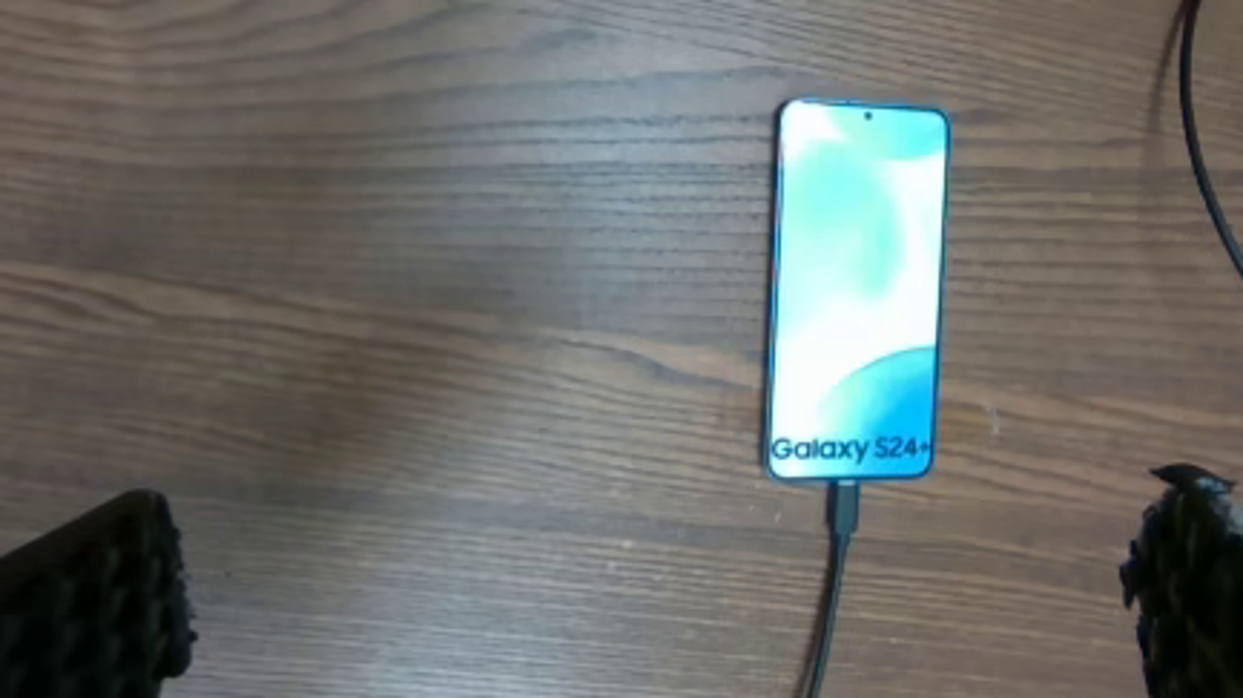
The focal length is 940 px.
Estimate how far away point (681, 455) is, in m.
0.385
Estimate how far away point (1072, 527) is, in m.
0.421
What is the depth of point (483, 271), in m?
0.367
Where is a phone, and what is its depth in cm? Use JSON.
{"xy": [865, 153], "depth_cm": 38.6}
